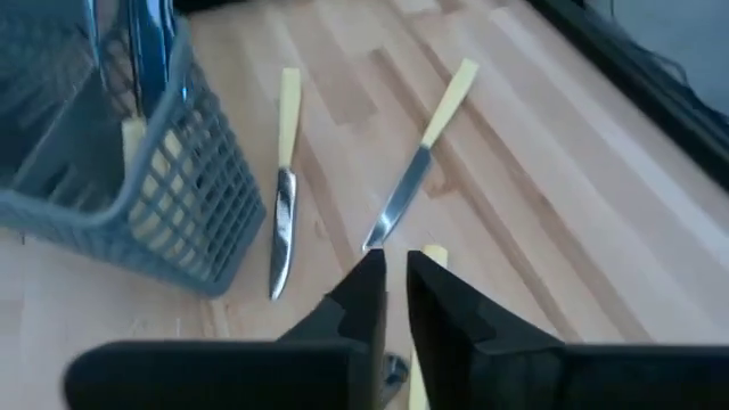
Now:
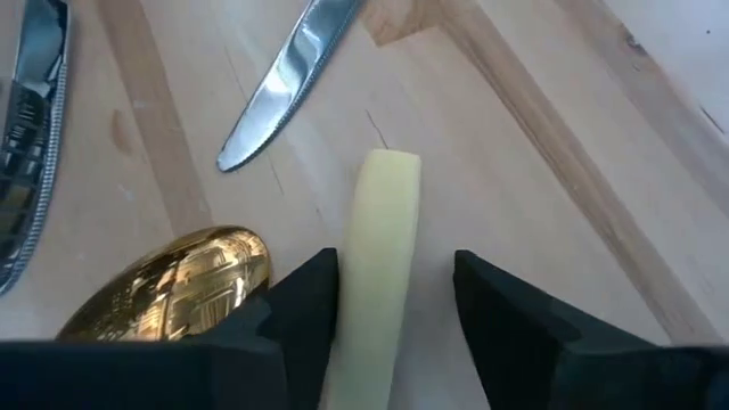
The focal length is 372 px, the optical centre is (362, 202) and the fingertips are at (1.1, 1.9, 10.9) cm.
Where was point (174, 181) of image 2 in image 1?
[343, 253]
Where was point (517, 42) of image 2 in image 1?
[492, 198]
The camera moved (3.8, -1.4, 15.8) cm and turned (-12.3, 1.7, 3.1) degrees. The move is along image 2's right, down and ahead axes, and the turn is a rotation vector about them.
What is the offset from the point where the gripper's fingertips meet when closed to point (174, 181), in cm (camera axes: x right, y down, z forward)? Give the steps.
Match in image 1: (343, 253)
Lens distortion: small
Corrected for the turn = (343, 253) rotated by (12.3, -1.7, -3.1) degrees = (333, 174)
Parallax in x = 333 - 174 = 159 px
Pixels from centre = 333 - 362 = -29 px
Depth = (focal length * move right - pixels from centre * move ahead) / parallax = (372 * 3.8 - (-29) * 15.8) / 159 = (1413.6 - (-458.2)) / 159 = 1871.8 / 159 = 11.8 cm
Right of the camera = (x - centre x) * depth / focal length = (174 - 362) * 11.8 / 372 = -6.0 cm
Down from the camera = (y - centre y) * depth / focal length = (181 - 202) * 11.8 / 372 = -0.7 cm
Offset = (right, down, depth) - fingertips = (-6.0, -0.7, 11.8) - (1.1, 1.9, 10.9) = (-7.1, -2.6, 0.9) cm
If I closed now, would that point be between the fingertips? no
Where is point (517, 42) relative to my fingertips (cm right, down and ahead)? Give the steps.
Match in image 1: (492, 198)
Lens distortion: small
Corrected for the turn = (492, 198) rotated by (12.3, -1.7, -3.1) degrees = (481, 110)
Parallax in y = 110 - 42 = 68 px
Pixels from centre = 110 - 202 = -92 px
Depth = (focal length * move down - pixels from centre * move ahead) / parallax = (372 * (-1.4) - (-92) * 15.8) / 68 = (-520.8 - (-1453.6)) / 68 = 932.8 / 68 = 13.7 cm
Right of the camera = (x - centre x) * depth / focal length = (517 - 362) * 13.7 / 372 = 5.7 cm
Down from the camera = (y - centre y) * depth / focal length = (42 - 202) * 13.7 / 372 = -5.9 cm
Offset = (right, down, depth) - fingertips = (5.7, -5.9, 13.7) - (1.1, 1.9, 10.9) = (4.6, -7.8, 2.8) cm
If I closed now, would that point be between the fingertips? no
